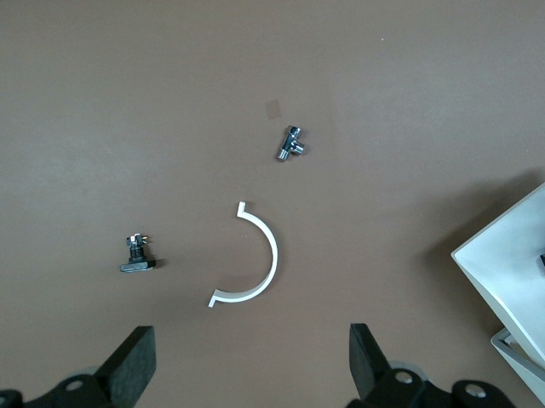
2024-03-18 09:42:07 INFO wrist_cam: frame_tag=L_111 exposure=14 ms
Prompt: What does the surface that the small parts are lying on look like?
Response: It is a plain, smooth, brownish-grey flat surface.

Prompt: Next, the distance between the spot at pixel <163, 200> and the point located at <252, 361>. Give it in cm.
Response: 33.6 cm.

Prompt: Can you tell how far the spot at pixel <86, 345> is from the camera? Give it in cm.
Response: 60.9 cm.

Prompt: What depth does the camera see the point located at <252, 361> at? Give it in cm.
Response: 60.5 cm.

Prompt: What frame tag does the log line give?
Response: The log line gives the frame tag as L_111.

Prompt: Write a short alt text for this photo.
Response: A robot gripper's view of a white curved piece and two small metallic parts spread out on a plain brownish-grey surface.

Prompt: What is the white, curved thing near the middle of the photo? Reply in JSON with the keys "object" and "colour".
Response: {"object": "C-shaped curved piece", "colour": "white"}

